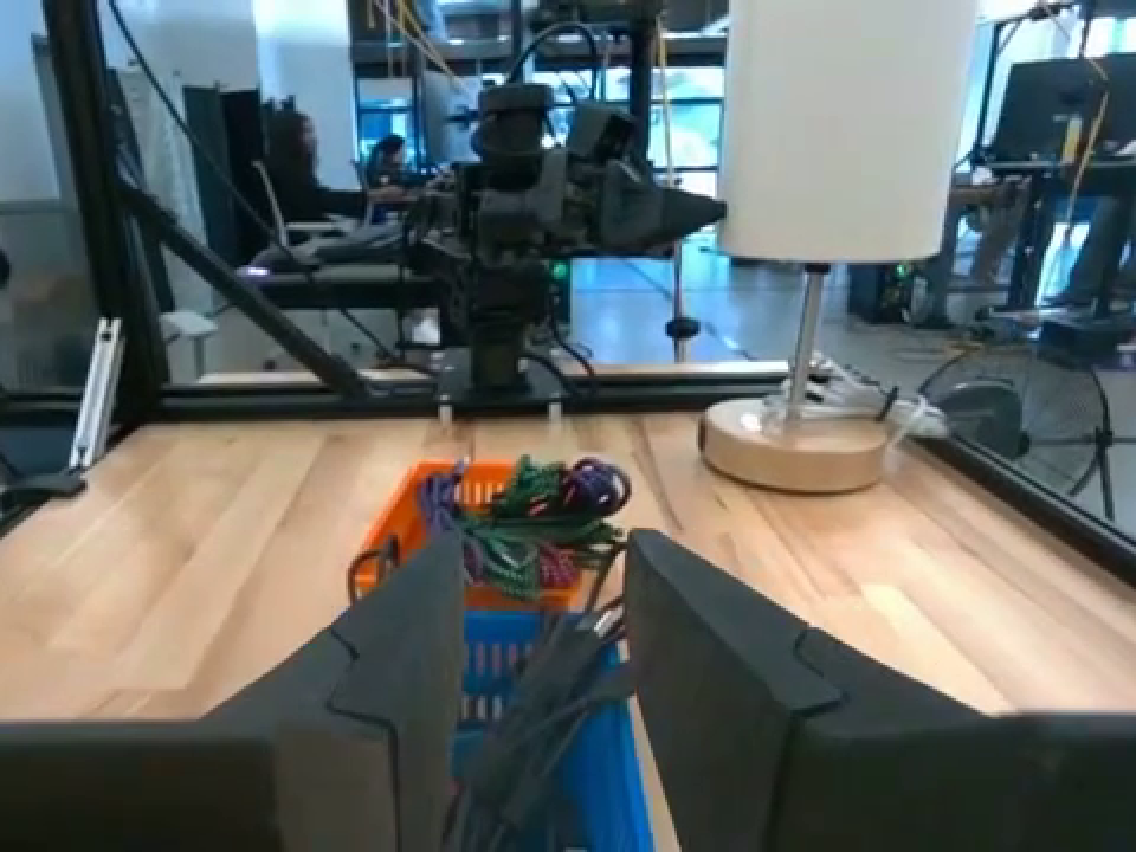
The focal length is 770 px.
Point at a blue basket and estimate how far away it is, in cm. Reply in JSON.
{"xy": [595, 772], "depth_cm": 26.2}
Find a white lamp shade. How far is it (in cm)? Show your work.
Location: (843, 67)
Endpoints: (725, 127), (959, 133)
Apparent size = √((959 - 725)² + (133 - 127)²) = 234 px
True size ≈ 14.9 cm
Distance = focal length · true size / apparent size = 770 · 14.9 / 234 = 49.0 cm
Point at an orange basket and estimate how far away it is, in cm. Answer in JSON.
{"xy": [401, 507], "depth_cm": 44.9}
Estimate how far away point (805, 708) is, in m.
0.060
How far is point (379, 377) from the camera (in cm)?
86.6
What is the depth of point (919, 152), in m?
0.490
